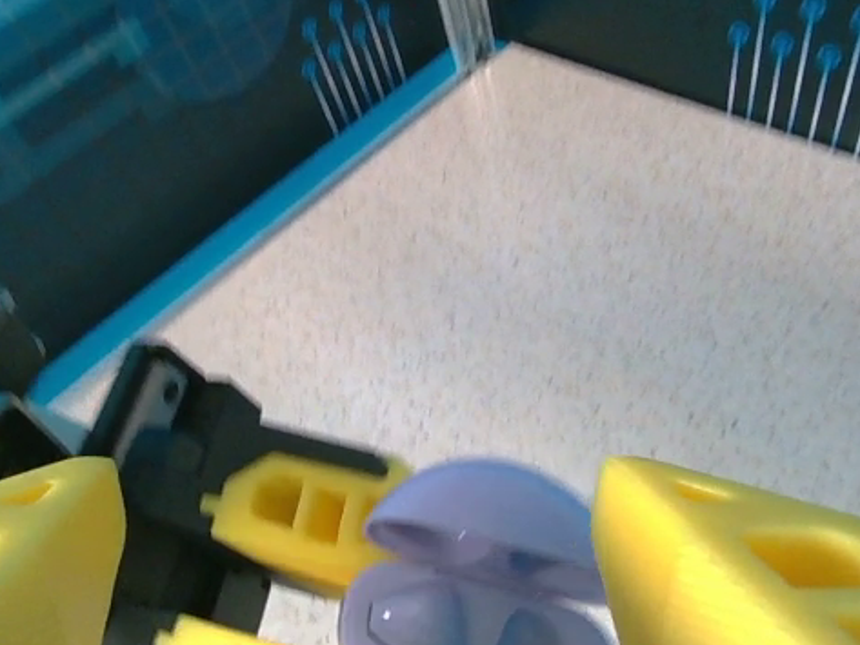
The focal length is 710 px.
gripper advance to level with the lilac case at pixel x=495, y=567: 1.7 centimetres.
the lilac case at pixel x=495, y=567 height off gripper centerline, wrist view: Down by 3.6 centimetres.
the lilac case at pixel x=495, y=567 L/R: Right.
